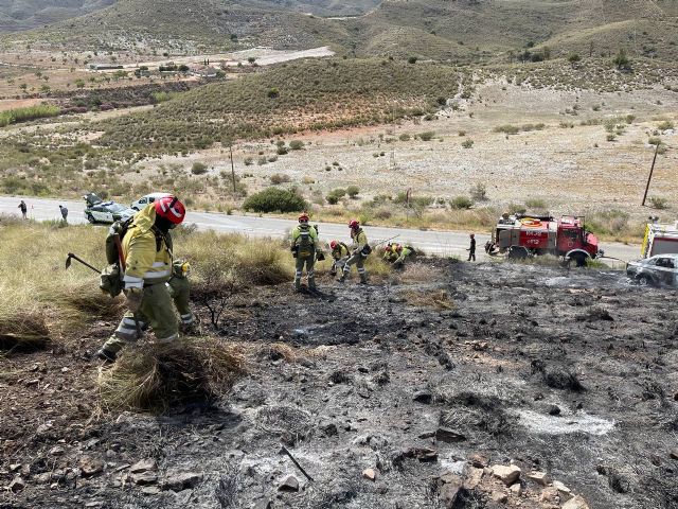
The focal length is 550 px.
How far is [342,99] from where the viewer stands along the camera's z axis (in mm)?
60438

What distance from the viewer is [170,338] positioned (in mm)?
6102

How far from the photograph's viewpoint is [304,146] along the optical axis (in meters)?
47.2

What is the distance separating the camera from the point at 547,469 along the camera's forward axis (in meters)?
5.29

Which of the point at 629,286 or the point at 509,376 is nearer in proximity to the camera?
the point at 509,376

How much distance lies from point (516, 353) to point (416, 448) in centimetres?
356

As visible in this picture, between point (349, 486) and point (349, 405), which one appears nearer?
point (349, 486)

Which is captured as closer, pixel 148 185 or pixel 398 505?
pixel 398 505

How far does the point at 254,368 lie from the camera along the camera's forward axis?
22.8 ft

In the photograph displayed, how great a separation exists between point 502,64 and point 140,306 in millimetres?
82881

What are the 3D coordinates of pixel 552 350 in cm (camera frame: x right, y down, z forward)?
(332, 149, 850)

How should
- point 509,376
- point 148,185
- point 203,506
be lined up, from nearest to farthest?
point 203,506 < point 509,376 < point 148,185

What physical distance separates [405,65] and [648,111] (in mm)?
28567

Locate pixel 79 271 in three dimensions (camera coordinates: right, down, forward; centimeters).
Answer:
(-495, 33, 1046)

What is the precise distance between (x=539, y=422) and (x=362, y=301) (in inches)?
209

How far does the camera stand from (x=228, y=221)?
85.2ft

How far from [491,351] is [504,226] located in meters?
10.1

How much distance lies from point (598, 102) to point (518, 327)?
57214 mm

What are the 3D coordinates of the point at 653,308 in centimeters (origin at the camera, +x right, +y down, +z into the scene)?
(667, 114, 1162)

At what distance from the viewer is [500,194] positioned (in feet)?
105

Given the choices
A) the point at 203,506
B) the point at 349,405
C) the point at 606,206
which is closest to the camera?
the point at 203,506

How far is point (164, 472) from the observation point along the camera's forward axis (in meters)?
4.83

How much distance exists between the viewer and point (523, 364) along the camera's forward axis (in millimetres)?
7891
